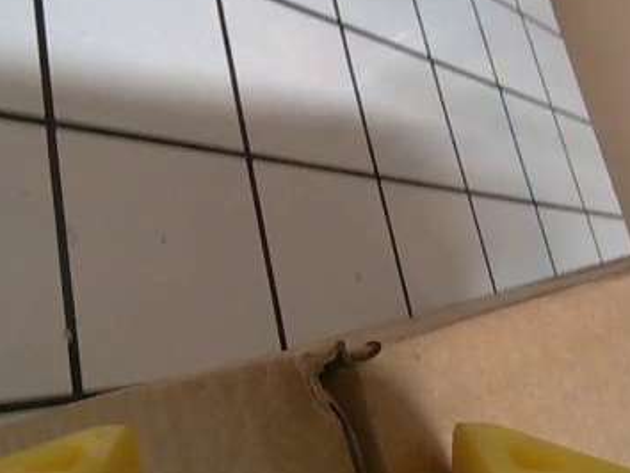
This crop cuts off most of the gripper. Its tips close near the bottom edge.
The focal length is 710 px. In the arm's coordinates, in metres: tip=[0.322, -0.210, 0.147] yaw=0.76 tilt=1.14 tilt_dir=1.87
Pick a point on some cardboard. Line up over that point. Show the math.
Cardboard: at (299, 466)
Going straight down, the gripper lands at: (288, 461)
Offset right in the image ≈ -0.002 m
Offset up in the image ≈ -0.001 m
Image right, in the arm's axes = (cos(yaw), sin(yaw)) = (cos(0.76), sin(0.76)) = (0.725, 0.689)
Image up, in the arm's axes = (-sin(yaw), cos(yaw)) = (-0.689, 0.725)
Move = offset right * image right + offset up * image up = -0.002 * (0.725, 0.689) + (-0.001) * (-0.689, 0.725) = (-0.001, -0.002) m
Target = tip + move = (0.322, -0.210) + (-0.001, -0.002) = (0.321, -0.212) m
Distance to move = sqrt((-0.001)^2 + (-0.002)^2) = 0.002 m
Lined up before moving (within 0.02 m)? 0.002 < 0.02, so yes
